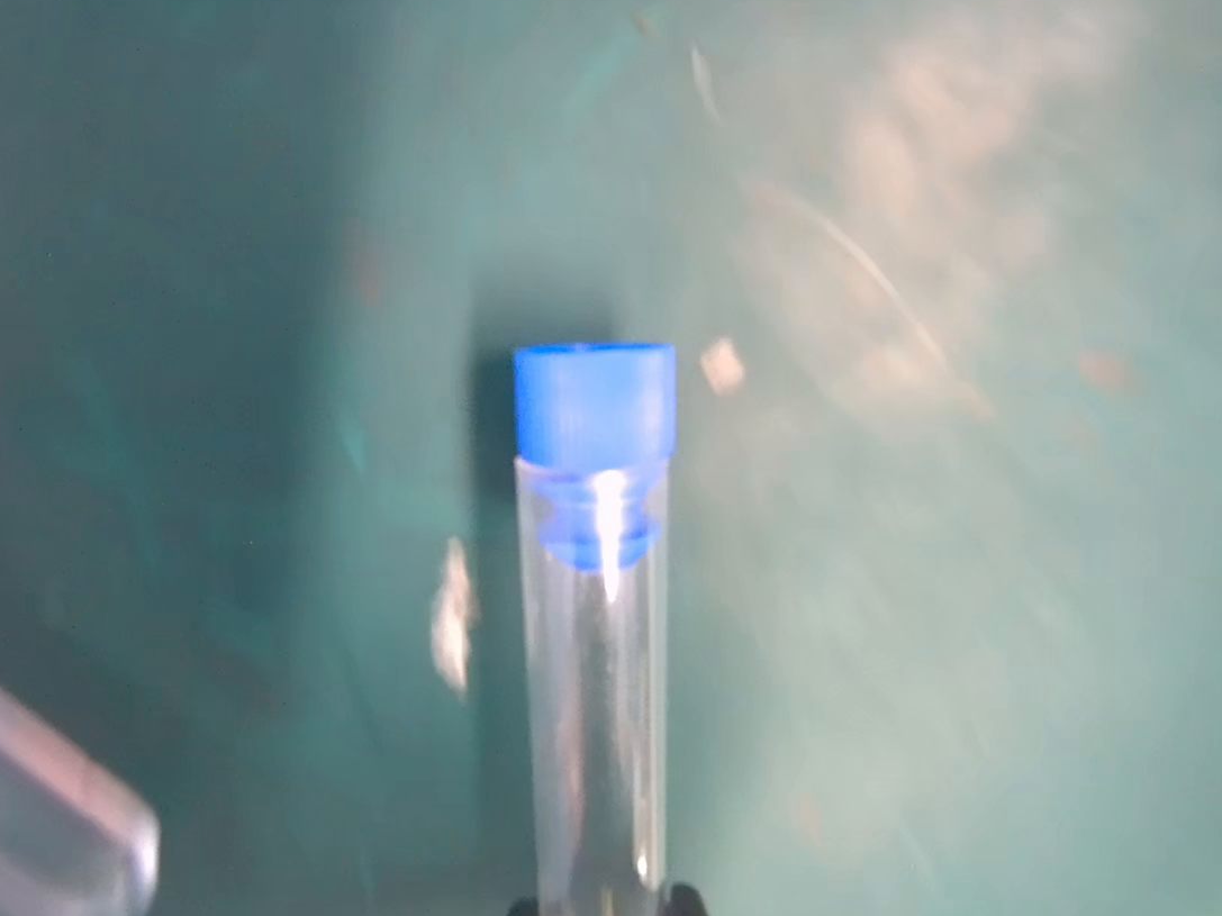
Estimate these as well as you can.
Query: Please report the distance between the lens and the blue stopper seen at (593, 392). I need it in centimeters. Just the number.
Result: 8.1
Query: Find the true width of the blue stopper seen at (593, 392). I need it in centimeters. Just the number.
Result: 1.8
